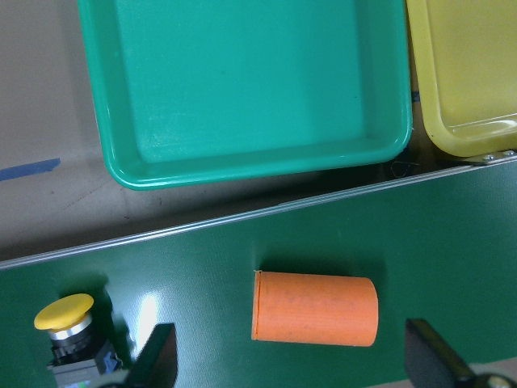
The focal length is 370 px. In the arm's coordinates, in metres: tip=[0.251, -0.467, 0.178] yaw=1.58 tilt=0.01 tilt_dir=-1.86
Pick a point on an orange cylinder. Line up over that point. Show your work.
Orange cylinder: at (305, 309)
Where the gripper would land: (279, 259)
Gap right in the image ≈ 0.017 m
Gap up in the image ≈ -0.026 m
Image right, in the arm's axes = (cos(yaw), sin(yaw)) = (cos(1.58), sin(1.58)) = (-0.009, 1.000)
Image up, in the arm's axes = (-sin(yaw), cos(yaw)) = (-1.000, -0.009)
Move = gap right × image right + gap up × image up = 0.017 × (-0.009, 1.000) + (-0.026) × (-1.000, -0.009) = (0.026, 0.017) m
Target = tip + move = (0.251, -0.467) + (0.026, 0.017) = (0.277, -0.450) m
Distance to move = √(0.026² + 0.017²) = 0.031 m
Lined up before the move (within 0.02 m)? 0.031 ≥ 0.02, so no
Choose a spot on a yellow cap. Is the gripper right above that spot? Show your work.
Yellow cap: at (67, 311)
Where the gripper would land: (279, 259)
Gap right in the image ≈ -0.146 m
Gap up in the image ≈ -0.028 m
Image right, in the arm's axes = (cos(yaw), sin(yaw)) = (cos(1.58), sin(1.58)) = (-0.009, 1.000)
Image up, in the arm's axes = (-sin(yaw), cos(yaw)) = (-1.000, -0.009)
Move = gap right × image right + gap up × image up = -0.146 × (-0.009, 1.000) + (-0.028) × (-1.000, -0.009) = (0.029, -0.146) m
Target = tip + move = (0.251, -0.467) + (0.029, -0.146) = (0.280, -0.613) m
Distance to move = √(0.029² + (-0.146)²) = 0.149 m
Lined up (within 0.02 m)? 0.149 ≥ 0.02, so no
